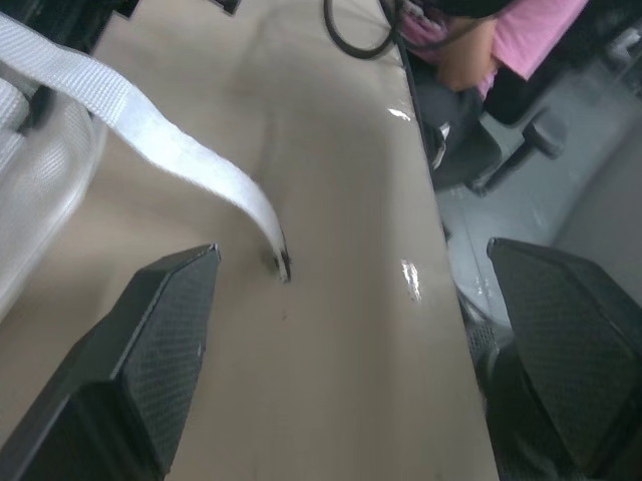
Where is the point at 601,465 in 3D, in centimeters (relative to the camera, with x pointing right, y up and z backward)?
(4.6, -3.7, -6.5)

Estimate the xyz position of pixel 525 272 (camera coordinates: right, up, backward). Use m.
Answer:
(0.045, -0.007, -0.087)

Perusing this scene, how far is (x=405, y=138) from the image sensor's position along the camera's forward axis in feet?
0.935

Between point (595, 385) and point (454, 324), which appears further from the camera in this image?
point (454, 324)

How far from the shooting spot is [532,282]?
0.277 feet

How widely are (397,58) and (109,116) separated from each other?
1.003ft

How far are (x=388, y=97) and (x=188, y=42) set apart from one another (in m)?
0.149

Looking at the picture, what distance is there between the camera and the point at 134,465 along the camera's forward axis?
6.3 centimetres

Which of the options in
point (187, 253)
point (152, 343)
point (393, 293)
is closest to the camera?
point (152, 343)

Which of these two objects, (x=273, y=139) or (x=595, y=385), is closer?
(x=595, y=385)

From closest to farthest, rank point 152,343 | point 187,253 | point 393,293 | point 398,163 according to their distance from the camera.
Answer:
point 152,343, point 187,253, point 393,293, point 398,163

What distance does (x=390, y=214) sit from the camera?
227 mm

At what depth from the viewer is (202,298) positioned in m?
0.089

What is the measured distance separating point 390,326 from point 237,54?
20.0cm

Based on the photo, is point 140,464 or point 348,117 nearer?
point 140,464

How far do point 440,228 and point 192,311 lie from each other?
0.188 meters

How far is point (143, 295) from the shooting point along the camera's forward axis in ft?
0.222

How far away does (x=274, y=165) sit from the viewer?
0.691 feet

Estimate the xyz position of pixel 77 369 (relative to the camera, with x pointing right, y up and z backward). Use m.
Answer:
(-0.035, -0.019, -0.057)

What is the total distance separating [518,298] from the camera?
0.295 feet

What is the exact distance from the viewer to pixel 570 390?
0.234 feet

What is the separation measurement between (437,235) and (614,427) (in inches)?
6.92

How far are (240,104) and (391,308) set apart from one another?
5.70 inches
